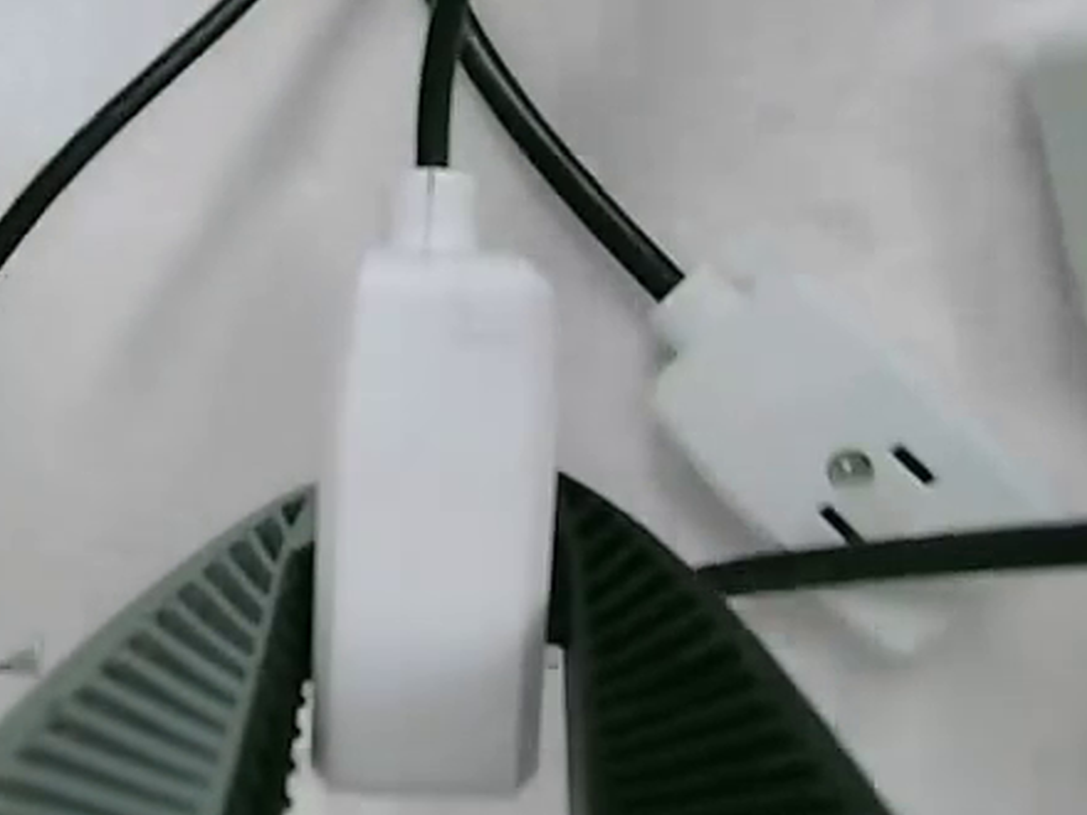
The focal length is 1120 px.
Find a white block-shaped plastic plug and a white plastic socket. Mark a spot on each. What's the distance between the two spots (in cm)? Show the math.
White block-shaped plastic plug: at (436, 512), depth ≈ 10.2 cm
White plastic socket: at (823, 440), depth ≈ 12.2 cm
Gap across the image ≈ 4.2 cm
Depth gap = 12.2 − 10.2 = 2.0 cm
Straight-line distance = √(gap across the image² + depth gap²) = √(4.2² + 2.0²) = 4.7 cm
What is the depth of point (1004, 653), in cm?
14.7
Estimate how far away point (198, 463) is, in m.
0.15
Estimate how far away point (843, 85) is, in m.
0.13
